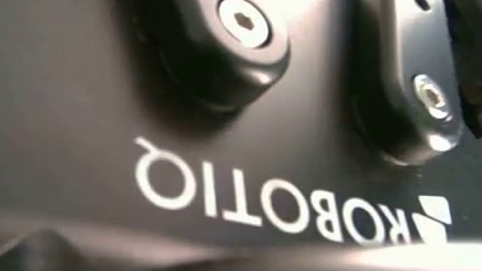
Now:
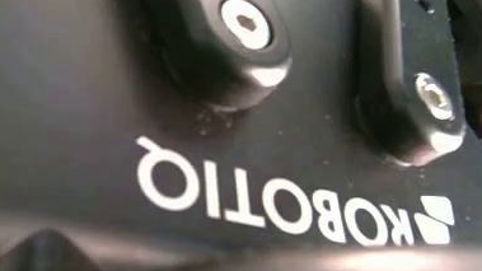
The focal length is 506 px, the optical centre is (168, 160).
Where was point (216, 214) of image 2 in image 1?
moved
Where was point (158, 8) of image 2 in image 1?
moved
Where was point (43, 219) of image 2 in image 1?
moved
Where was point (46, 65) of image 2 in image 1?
moved
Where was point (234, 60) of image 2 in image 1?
moved
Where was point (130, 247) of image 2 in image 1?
moved
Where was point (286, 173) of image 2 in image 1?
moved
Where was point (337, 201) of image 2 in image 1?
moved
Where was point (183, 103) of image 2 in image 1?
moved
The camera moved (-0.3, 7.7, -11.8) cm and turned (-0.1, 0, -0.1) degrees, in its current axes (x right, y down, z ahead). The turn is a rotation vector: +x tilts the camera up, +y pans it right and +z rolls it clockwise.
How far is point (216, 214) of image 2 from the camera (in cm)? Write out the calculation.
Same point in image 1: it moved, so can't triangulate
Depth by eye: about 7.4 cm
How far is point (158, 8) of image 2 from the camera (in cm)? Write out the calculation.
Same point in image 1: it moved, so can't triangulate
Depth by eye: about 8.3 cm
